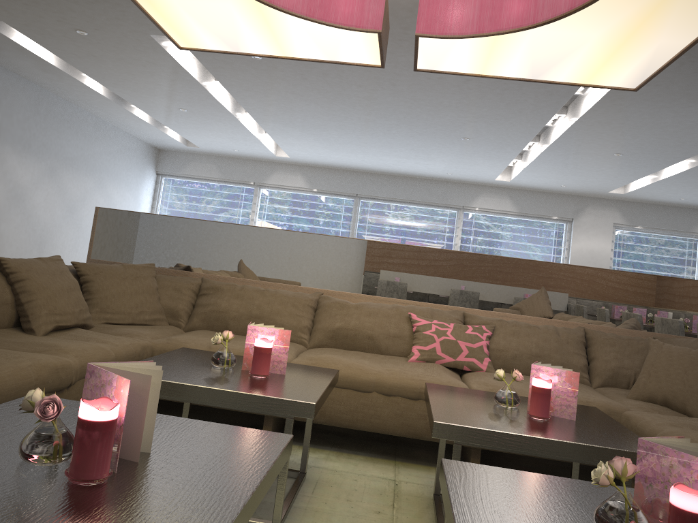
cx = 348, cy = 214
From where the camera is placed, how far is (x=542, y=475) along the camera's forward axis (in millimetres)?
1344

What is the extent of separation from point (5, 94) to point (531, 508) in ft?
22.9

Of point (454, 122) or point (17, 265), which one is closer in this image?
point (17, 265)

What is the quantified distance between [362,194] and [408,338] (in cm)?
710

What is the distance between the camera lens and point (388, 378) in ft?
8.67

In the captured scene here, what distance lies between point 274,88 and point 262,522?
470 cm

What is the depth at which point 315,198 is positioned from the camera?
34.0 ft

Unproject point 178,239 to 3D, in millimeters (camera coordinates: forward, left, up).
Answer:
(3665, 1038, -154)

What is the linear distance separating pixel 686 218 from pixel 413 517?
9199 mm

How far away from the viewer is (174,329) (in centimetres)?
317

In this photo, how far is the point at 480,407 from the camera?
202cm

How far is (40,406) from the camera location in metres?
1.03

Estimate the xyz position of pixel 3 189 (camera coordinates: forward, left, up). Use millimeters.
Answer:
(6656, 3821, 270)

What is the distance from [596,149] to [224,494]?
21.5 ft

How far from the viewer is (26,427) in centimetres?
122

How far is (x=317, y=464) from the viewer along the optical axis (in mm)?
2496

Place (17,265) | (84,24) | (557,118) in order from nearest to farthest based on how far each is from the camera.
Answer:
(17,265) → (84,24) → (557,118)

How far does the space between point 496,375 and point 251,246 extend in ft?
6.19

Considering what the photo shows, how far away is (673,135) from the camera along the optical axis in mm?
5825

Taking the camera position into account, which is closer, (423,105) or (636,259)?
(423,105)

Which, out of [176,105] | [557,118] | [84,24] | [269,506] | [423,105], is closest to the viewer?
[269,506]

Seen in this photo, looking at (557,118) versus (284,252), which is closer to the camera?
(284,252)

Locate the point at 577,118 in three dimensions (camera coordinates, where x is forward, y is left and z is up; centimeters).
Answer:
(573, -217, 91)
